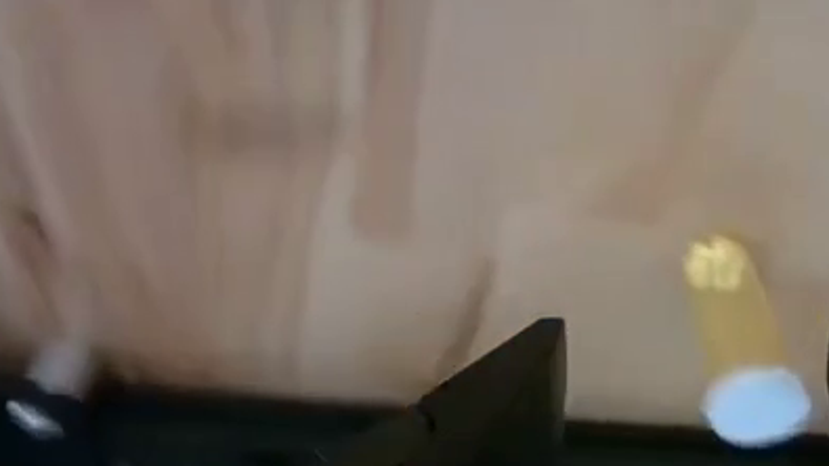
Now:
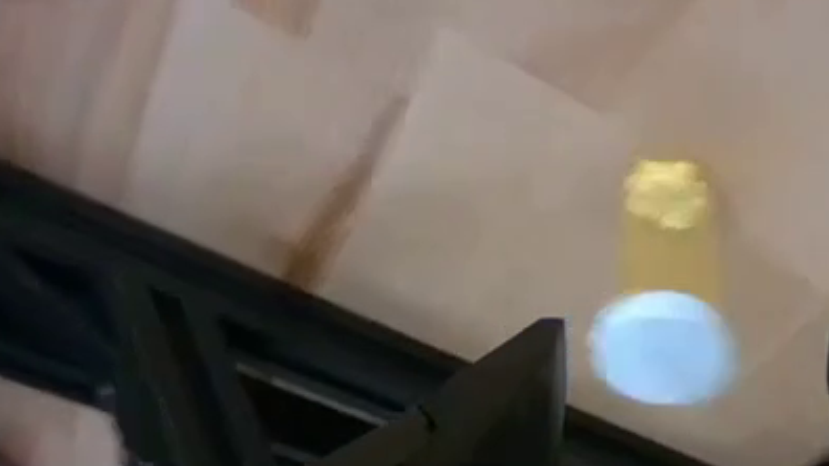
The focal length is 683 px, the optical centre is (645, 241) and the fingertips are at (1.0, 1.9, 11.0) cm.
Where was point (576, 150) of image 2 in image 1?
[637, 251]
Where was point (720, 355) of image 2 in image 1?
[799, 402]
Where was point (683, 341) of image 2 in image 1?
[767, 397]
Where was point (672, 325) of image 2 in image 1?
[759, 390]
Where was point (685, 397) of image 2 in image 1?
[781, 435]
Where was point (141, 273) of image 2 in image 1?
[329, 442]
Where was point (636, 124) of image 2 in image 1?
[680, 220]
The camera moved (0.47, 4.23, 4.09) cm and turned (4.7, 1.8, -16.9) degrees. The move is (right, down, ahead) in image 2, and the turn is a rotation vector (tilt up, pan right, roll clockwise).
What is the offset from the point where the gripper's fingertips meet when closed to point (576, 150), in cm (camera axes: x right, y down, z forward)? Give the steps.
Match in image 1: (637, 251)
Lens distortion: small
Corrected for the turn = (637, 251) rotated by (-4.7, -1.8, 16.9) degrees = (605, 301)
Shift in y = 301 − 150 = 151 px
Pixels from centre = 301 − 241 = 60 px
Depth = (focal length × move down − pixels from centre × move ahead) / shift = (683 × 4.23 − 60 × 4.09) / 151 = (2889.09 − 245.4) / 151 = 2643.69 / 151 = 17.5 cm
Right of the camera = (x − centre x) × depth / focal length = (576 − 645) × 17.5 / 683 = -1.8 cm
Down from the camera = (y − centre y) × depth / focal length = (150 − 241) × 17.5 / 683 = -2.3 cm
From the fingertips = (right, down, depth) − fingertips = (-1.8, -2.3, 17.5) − (1.0, 1.9, 11.0) = (-2.8, -4.2, 6.5) cm
Is that point where the fingertips would close? no
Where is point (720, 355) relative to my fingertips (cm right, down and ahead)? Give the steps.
Match in image 1: (799, 402)
Lens distortion: small
Corrected for the turn = (799, 402) rotated by (-4.7, -1.8, 16.9) degrees = (718, 496)
Shift in y = 496 − 355 = 141 px
Pixels from centre = 496 − 241 = 255 px
Depth = (focal length × move down − pixels from centre × move ahead) / shift = (683 × 4.23 − 255 × 4.09) / 141 = (2889.09 − 1042.95) / 141 = 1846.14 / 141 = 13.1 cm
Right of the camera = (x − centre x) × depth / focal length = (720 − 645) × 13.1 / 683 = 1.4 cm
Down from the camera = (y − centre y) × depth / focal length = (355 − 241) × 13.1 / 683 = 2.2 cm
From the fingertips = (right, down, depth) − fingertips = (1.4, 2.2, 13.1) − (1.0, 1.9, 11.0) = (0.4, 0.3, 2.1) cm
Is that point where the fingertips would close? no
